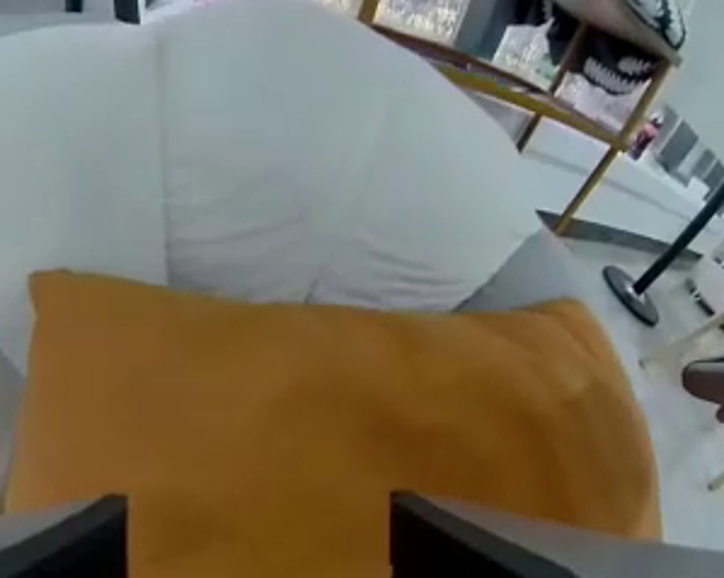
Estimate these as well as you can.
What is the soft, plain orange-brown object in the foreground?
It is a cushion.

Quick one: depth of the point at x=434, y=262? No need to be exact.
Approximately 41 centimeters.

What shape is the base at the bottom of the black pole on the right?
The base of the black pole is round and flat.

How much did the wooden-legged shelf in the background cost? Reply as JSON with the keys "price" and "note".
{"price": null, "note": "The price can't be told from the photo."}

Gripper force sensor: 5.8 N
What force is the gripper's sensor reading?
The gripper's force sensor reads 5.8 N.

